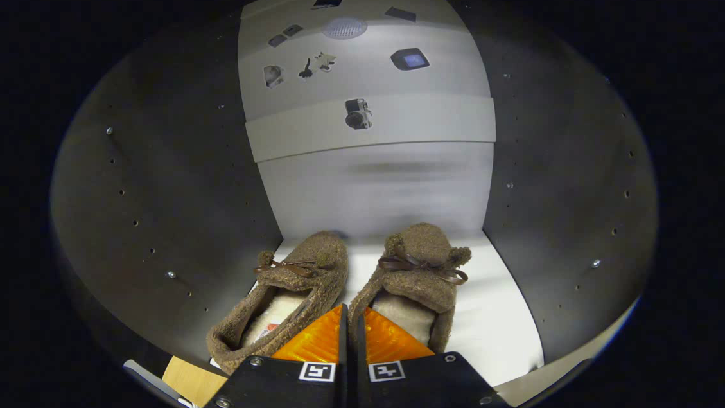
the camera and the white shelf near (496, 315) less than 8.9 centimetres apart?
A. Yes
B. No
B
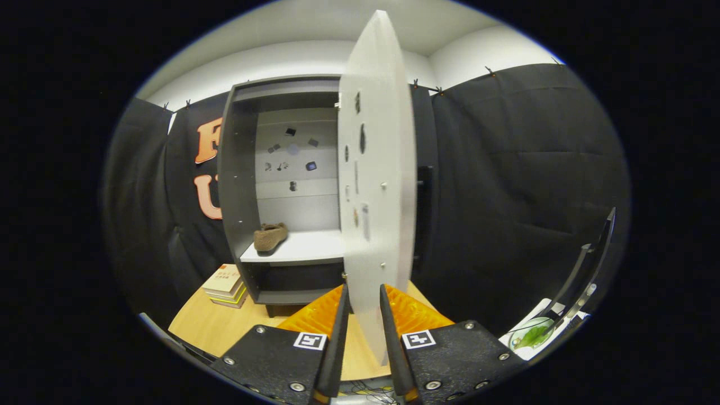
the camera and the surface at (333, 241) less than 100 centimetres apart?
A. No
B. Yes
B
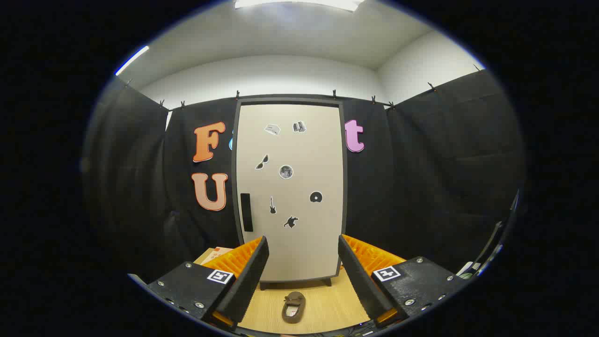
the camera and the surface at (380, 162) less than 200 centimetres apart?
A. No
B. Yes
B
